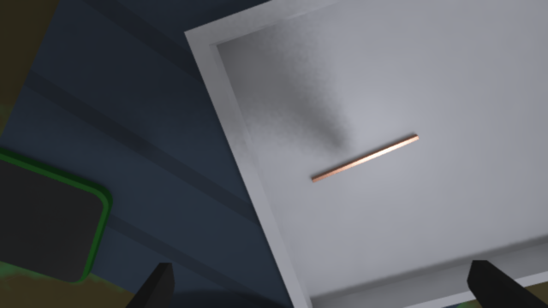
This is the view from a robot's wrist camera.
Prompt: Tell me how much farther the gripper must advance to line up with the tray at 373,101. Use a full sentence.
Response: Looking down the gripper's axis, the fingertips are behind the tray by 2.7 inches.

Prompt: Does the hand's line of travel pass the driver bit at a distance of 2 inches or less? True or false?
Response: True

Prompt: So is the tray left of the fingers, or right of them? Use a full sentence.
Response: With respect to the fingers, the tray is located on the right.

Prompt: Shift the hand to face the surface at 98,129: how much over and up or down? Use a full sentence.
Response: The alignment correction needed for the surface at 98,129 in the gripper's own frame is 4.1 inches left and 1.1 inches up.

Prompt: What is the two-direction offset between the gripper axis and the surface at 419,115? Use a full sentence.
Response: To point right at the surface at 419,115, I need to shift 2.3 inches right and 1.4 inches up.

Prompt: How far is the surface at 401,230 from where the fingertips are? Use a full sentence.
Response: The Euclidean distance from the gripper fingertips to the surface at 401,230 is 3.8 inches.

Prompt: How far must the jaws travel forward to reach the level of the driver bit? Use a full sentence.
Response: The along-axis distance from the fingertips to the driver bit works out to 2.6 inches.

